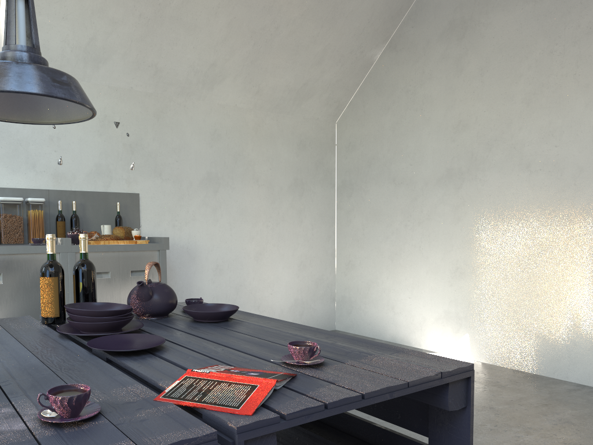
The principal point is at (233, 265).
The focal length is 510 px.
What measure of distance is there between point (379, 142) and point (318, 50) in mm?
1115

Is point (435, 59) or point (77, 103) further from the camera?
point (435, 59)

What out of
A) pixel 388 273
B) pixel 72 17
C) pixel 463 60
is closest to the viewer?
pixel 72 17

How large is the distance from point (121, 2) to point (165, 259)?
193 cm

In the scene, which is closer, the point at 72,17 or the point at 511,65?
the point at 72,17

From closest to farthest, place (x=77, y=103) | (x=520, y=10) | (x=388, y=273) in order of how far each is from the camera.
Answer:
(x=77, y=103)
(x=520, y=10)
(x=388, y=273)

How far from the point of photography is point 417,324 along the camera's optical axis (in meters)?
4.94

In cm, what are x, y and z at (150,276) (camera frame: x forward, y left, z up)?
(395, 65, -9)

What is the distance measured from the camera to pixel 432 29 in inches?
183

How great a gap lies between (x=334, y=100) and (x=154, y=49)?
2.15 metres

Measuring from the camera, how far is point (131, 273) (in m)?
3.89

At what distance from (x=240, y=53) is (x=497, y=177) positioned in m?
2.44

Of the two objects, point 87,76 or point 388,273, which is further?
point 388,273

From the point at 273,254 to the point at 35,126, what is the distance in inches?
101

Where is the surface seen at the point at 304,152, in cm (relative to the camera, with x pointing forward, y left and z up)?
(548, -78, 122)

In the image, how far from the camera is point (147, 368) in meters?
1.31

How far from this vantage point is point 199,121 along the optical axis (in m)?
4.74

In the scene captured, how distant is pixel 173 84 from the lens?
4.47 meters

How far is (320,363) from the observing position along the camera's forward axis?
1.33 metres

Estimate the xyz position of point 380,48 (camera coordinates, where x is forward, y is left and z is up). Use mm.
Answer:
(5101, -1496, 2182)

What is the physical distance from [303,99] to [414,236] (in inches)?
70.2

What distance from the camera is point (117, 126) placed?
429 cm

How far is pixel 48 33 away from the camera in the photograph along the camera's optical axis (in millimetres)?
3720
